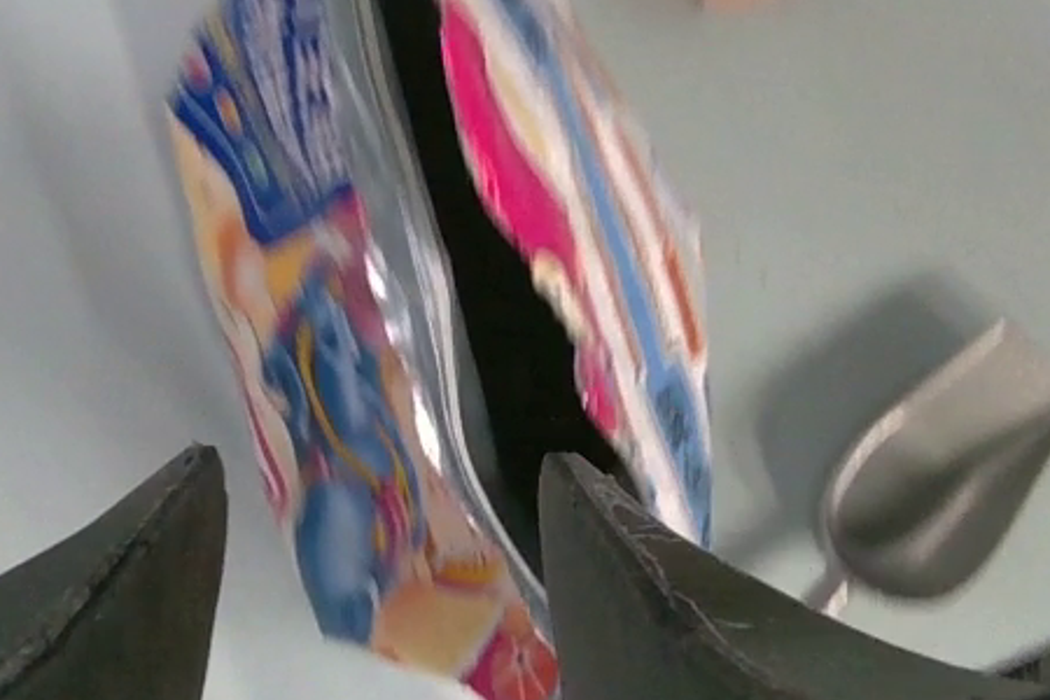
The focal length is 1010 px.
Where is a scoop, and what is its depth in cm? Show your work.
Pixel: (941, 463)
Endpoints: (858, 581), (1043, 350)
Size in the image = √((1043 − 858)² + (581 − 350)²) = 296 px
Actual size ≈ 13.7 cm
Distance from the camera = focal length × actual size / size in the image = 1010 × 13.7 / 296 = 46.7 cm
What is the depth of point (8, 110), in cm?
50.9
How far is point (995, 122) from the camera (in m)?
0.490
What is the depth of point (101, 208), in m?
0.506
